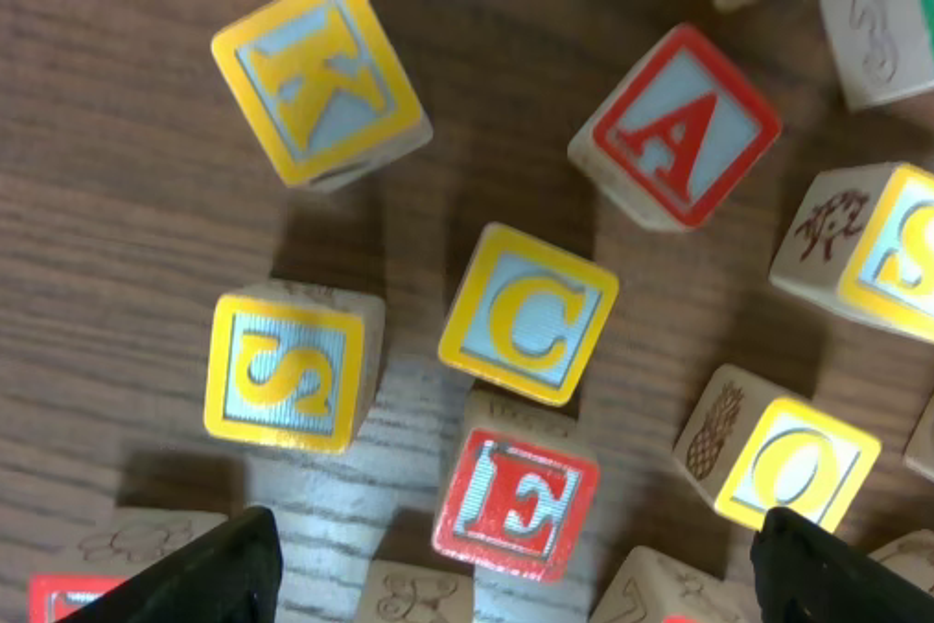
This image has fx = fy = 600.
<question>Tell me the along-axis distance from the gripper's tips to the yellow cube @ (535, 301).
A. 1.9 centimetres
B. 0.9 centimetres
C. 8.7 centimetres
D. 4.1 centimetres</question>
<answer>D</answer>
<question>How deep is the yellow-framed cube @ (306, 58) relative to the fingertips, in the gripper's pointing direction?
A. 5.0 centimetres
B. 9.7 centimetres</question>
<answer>A</answer>
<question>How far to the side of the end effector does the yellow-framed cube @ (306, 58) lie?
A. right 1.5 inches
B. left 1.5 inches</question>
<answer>B</answer>
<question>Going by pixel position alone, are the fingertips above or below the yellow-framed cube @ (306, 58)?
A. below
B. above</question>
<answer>A</answer>
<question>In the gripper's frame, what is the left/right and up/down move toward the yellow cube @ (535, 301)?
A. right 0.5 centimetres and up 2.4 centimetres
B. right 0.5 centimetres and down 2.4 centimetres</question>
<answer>A</answer>
